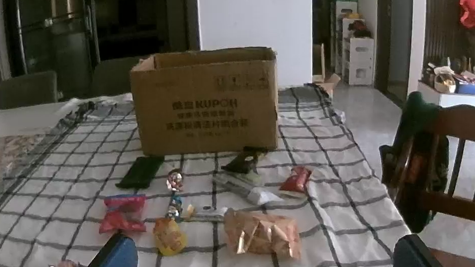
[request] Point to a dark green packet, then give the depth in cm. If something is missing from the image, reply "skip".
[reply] x=140, y=172, 44.5 cm
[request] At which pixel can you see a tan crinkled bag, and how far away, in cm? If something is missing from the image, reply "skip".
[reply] x=264, y=231, 28.8 cm
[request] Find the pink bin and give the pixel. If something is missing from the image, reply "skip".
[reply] skip
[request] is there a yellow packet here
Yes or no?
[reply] yes
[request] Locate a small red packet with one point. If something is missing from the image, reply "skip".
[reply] x=296, y=178
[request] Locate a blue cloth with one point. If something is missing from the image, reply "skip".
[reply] skip
